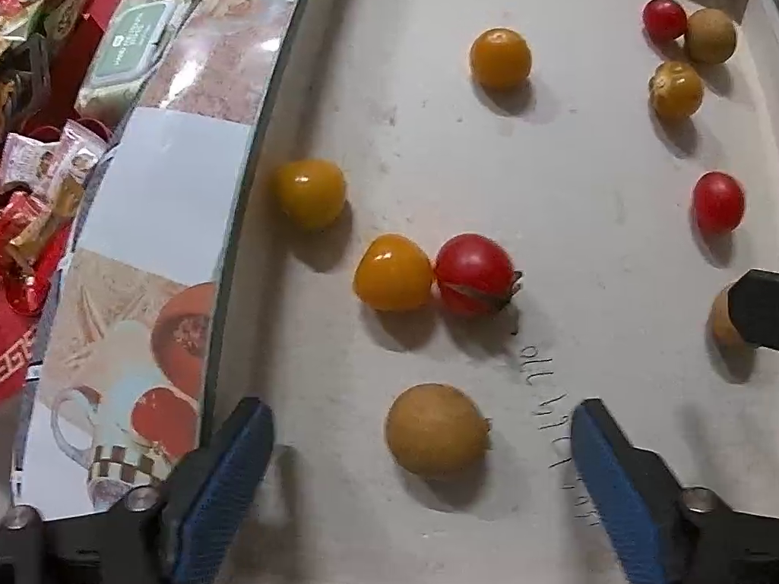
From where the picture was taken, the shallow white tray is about 12.4 centimeters away.
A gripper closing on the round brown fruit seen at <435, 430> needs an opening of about 2.5 centimeters.
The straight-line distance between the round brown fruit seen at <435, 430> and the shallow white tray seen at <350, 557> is 5.5 centimeters.
